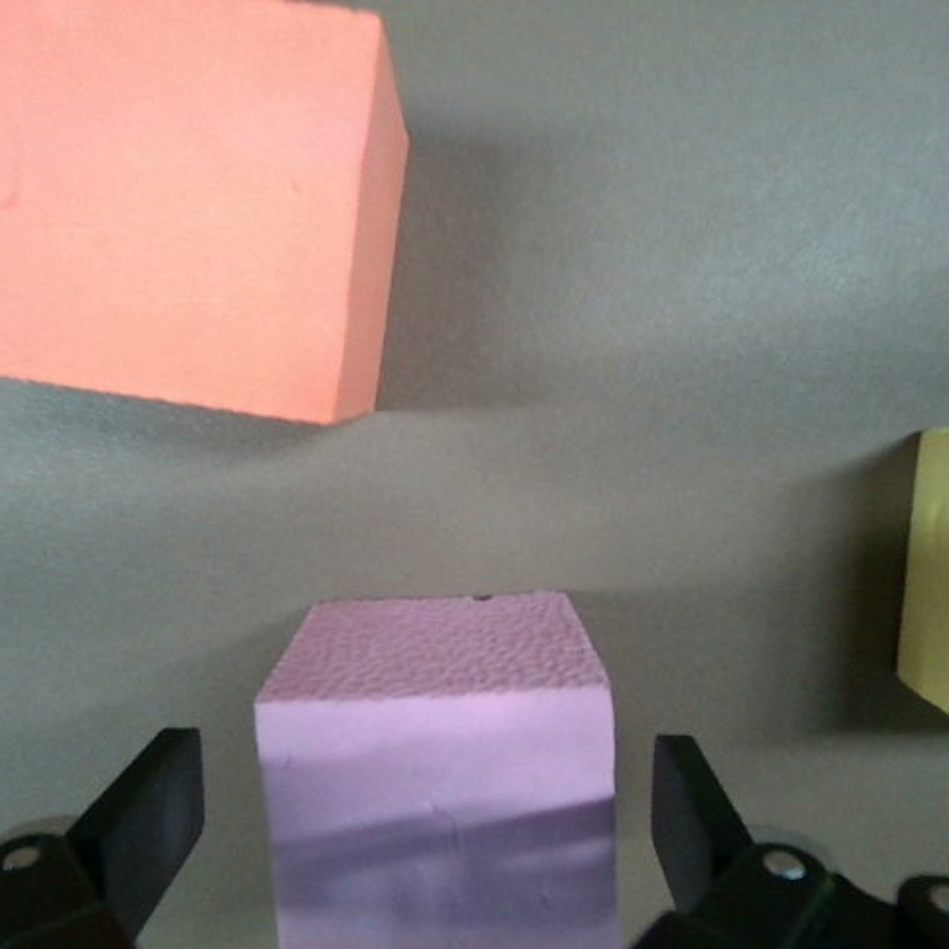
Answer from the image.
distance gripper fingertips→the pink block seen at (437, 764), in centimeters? 4.0 cm
